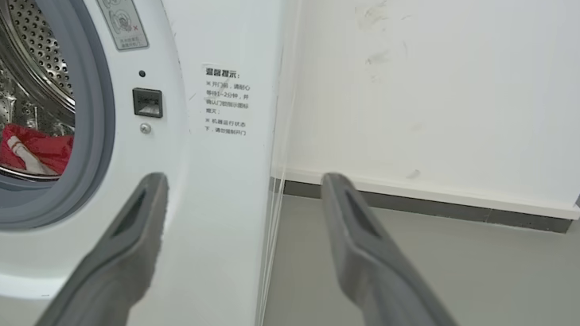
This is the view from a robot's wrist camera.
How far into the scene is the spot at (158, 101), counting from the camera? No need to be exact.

29 cm.

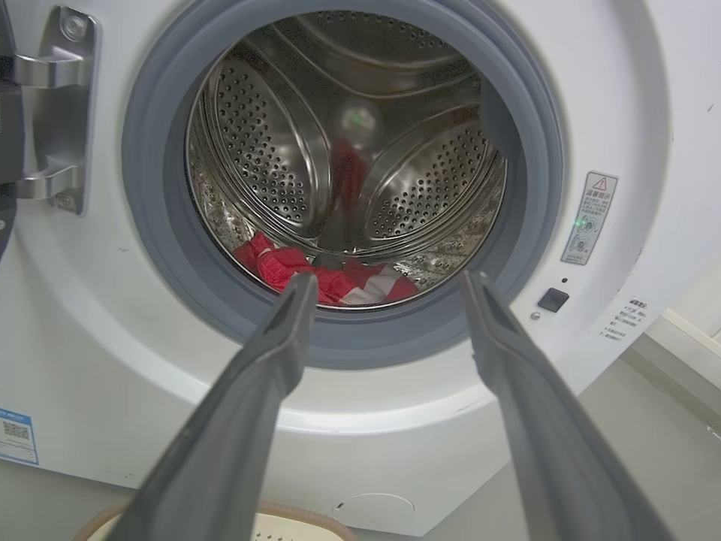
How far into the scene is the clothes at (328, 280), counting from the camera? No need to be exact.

54 cm.

